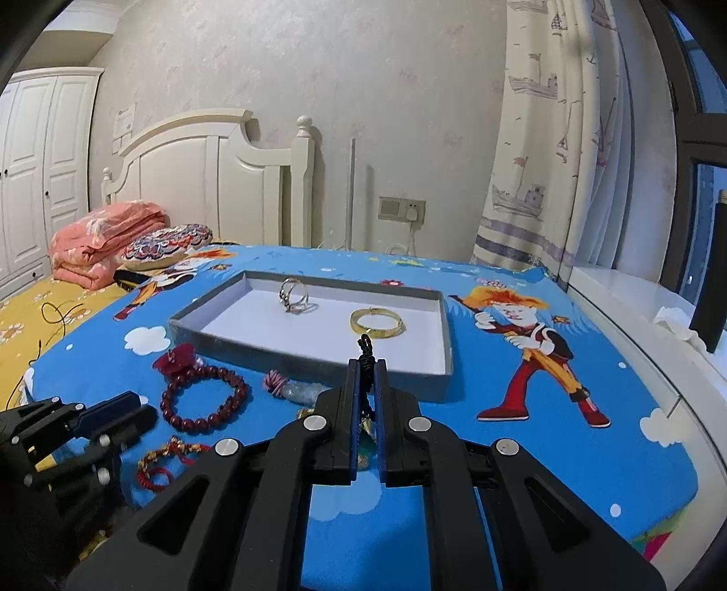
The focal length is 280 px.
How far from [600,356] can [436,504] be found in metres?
0.38

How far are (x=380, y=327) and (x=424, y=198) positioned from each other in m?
0.81

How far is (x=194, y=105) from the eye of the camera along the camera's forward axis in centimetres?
93.6

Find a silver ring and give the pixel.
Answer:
(296,297)

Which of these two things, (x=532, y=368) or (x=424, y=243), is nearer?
(x=532, y=368)

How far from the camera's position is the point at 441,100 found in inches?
32.49

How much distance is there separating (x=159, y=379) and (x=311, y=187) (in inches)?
37.93

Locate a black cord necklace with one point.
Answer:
(365, 348)

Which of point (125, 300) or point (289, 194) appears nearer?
point (125, 300)

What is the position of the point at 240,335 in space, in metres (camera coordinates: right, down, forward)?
(-0.144, 0.040, 0.297)

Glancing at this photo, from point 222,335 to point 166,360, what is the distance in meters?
0.09

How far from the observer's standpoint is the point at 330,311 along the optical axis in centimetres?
35.8

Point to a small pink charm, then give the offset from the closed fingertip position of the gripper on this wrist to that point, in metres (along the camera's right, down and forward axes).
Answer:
[291, 387], offset (-0.062, 0.035, 0.089)

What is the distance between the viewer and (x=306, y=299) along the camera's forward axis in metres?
0.36

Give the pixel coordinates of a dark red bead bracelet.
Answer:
[205, 398]

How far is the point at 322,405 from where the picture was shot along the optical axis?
0.09m

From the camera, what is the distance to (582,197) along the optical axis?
38.8cm

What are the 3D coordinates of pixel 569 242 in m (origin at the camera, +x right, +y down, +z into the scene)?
(0.405, -0.116, 0.443)

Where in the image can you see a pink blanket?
(105, 243)

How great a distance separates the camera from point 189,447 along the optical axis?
0.508 ft

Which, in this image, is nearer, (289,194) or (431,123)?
(431,123)

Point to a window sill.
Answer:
(657, 331)

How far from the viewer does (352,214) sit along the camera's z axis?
99.1cm
